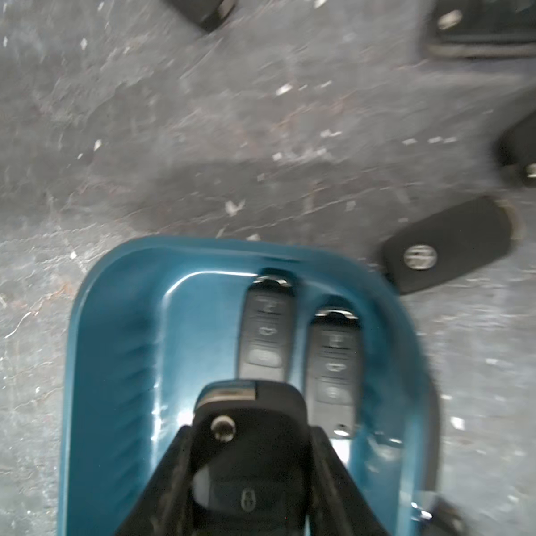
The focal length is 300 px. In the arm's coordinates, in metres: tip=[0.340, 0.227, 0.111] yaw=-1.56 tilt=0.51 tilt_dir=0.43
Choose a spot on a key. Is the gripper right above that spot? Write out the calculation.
Key: pixel (267, 333)
Going straight down, the gripper lands at: (257, 440)
Error right in the image ≈ -0.012 m, ignoring height (the point only appears right of the landing spot because of the viewpoint)
Error up in the image ≈ 0.015 m
Image right, in the arm's axes = (cos(yaw), sin(yaw)) = (cos(-1.56), sin(-1.56)) = (0.011, -1.000)
Image up, in the arm's axes = (-sin(yaw), cos(yaw)) = (1.000, 0.011)
Move = error right × image right + error up × image up = -0.012 × (0.011, -1.000) + 0.015 × (1.000, 0.011) = (0.015, 0.012) m
Goal = tip + move = (0.340, 0.227) + (0.015, 0.012) = (0.355, 0.239) m
Distance to move = √(0.015² + 0.012²) = 0.019 m
Lined up (within 0.02 m)? 0.019 < 0.02, so yes
